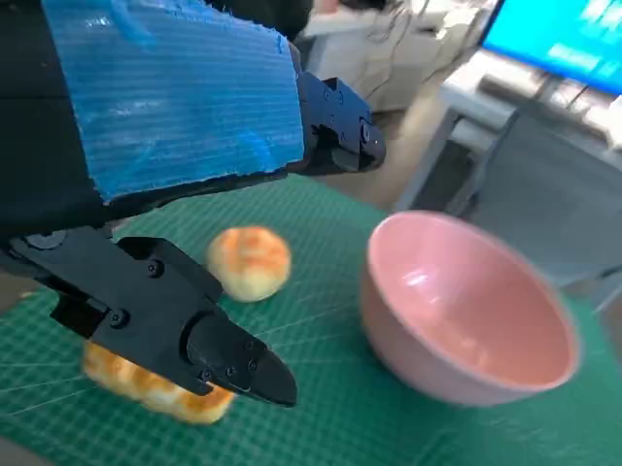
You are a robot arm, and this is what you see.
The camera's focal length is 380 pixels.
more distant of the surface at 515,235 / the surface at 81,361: surface at 515,235
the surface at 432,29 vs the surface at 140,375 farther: surface at 432,29
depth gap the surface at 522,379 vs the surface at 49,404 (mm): 73
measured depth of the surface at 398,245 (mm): 378
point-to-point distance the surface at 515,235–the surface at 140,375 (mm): 1124
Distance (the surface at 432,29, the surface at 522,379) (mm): 2667
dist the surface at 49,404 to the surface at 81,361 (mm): 32
